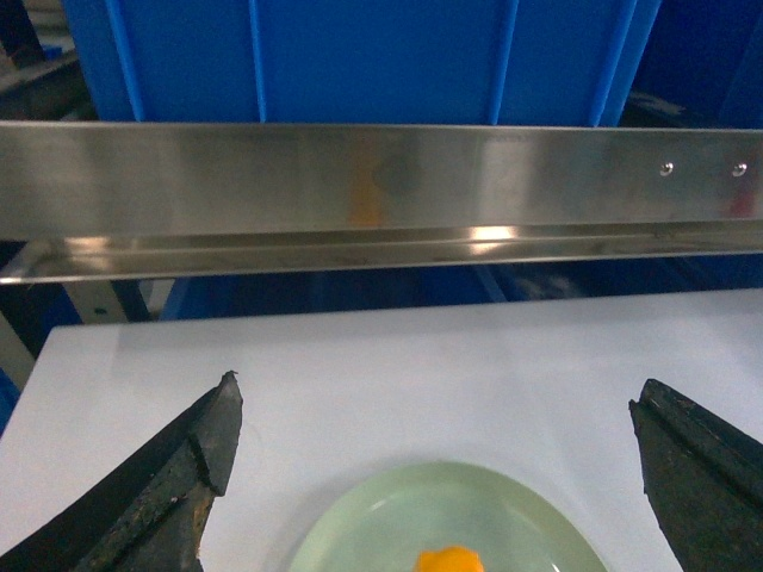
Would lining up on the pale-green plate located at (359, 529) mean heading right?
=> no
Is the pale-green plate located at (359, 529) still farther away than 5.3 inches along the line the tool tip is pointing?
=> no
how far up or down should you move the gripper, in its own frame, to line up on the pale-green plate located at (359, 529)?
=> down 7.4 inches
